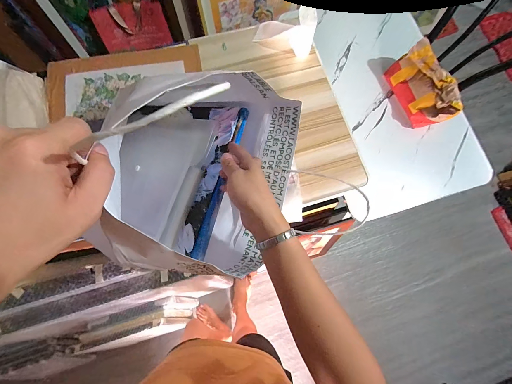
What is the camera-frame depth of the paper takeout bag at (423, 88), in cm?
74.6
